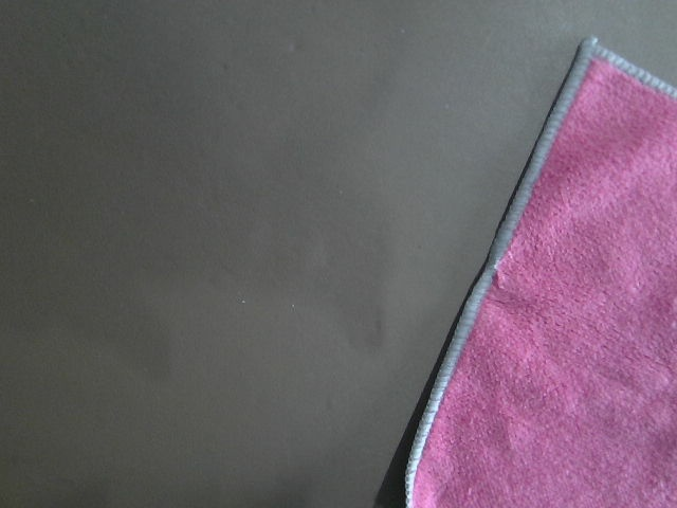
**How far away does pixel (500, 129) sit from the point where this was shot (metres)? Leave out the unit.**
0.221

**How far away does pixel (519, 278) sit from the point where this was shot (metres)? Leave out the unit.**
0.225

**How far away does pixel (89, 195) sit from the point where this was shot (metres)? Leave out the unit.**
0.195

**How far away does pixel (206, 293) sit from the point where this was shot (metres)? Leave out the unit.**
0.205

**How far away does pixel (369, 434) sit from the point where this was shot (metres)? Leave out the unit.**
0.221

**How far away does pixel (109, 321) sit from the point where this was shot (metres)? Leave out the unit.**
0.199

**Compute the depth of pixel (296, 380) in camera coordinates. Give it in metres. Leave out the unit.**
0.214

